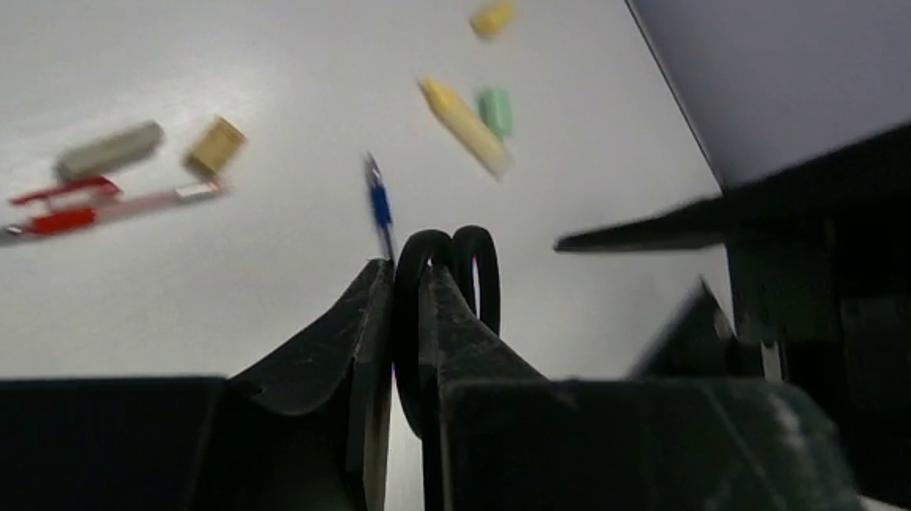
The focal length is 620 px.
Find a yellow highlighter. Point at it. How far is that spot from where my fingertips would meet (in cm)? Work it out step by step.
Where the fingertips would meet: pixel (408, 274), depth: about 14.9 cm
Yellow highlighter: pixel (447, 104), depth: about 49.9 cm
Ahead = object depth - fingertip depth = 49.9 - 14.9 = 35.0 cm
Right of the fingertips: about 1.8 cm
Down from the fingertips: about -9.9 cm
Distance = sqrt(ahead^2 + right^2 + down^2) = sqrt(35.0^2 + 1.8^2 + (-9.9)^2) = 36.4 cm
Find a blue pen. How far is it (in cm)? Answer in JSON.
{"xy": [376, 191], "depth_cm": 44.1}
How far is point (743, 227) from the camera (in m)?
0.21
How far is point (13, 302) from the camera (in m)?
0.30
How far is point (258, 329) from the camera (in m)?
0.37
